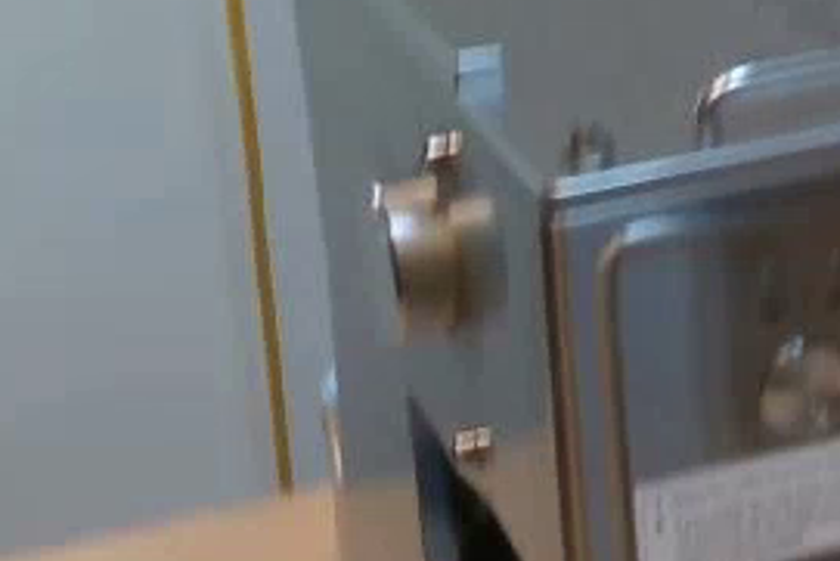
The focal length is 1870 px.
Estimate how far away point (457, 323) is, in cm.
42.0
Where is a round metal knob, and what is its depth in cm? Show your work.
Position in the image: (804, 401)
Opposite edges: (792, 437), (824, 343)
Span in pixels = sqrt((824 - 792)^2 + (437 - 343)^2) = 99 px
Real span: about 2.0 cm
Depth = focal length * real span / span in pixels = 1870 * 2.0 / 99 = 37.8 cm
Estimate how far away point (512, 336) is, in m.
0.378
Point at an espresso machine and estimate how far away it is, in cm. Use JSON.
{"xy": [708, 85], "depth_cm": 36.8}
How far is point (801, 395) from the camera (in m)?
0.358
